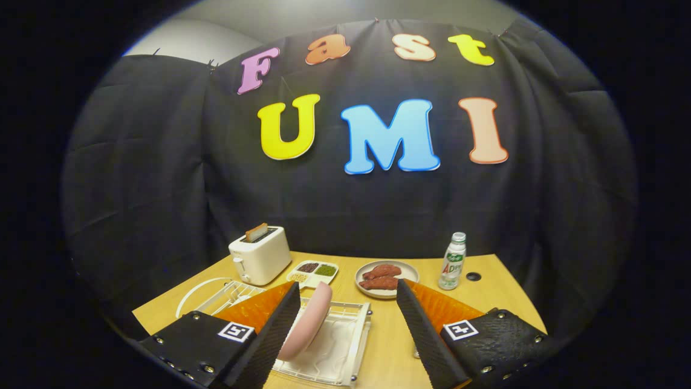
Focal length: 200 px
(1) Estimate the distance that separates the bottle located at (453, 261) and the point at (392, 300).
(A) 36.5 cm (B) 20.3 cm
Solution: (B) 20.3 cm
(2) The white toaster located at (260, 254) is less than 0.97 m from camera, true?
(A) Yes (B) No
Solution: (A) Yes
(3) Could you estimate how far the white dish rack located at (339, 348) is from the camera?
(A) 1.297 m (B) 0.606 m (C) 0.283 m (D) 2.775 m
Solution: (C) 0.283 m
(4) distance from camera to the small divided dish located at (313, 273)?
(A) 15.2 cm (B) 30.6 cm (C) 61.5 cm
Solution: (C) 61.5 cm
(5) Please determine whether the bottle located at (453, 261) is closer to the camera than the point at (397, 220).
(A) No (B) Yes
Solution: (B) Yes
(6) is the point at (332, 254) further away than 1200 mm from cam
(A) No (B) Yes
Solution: (A) No
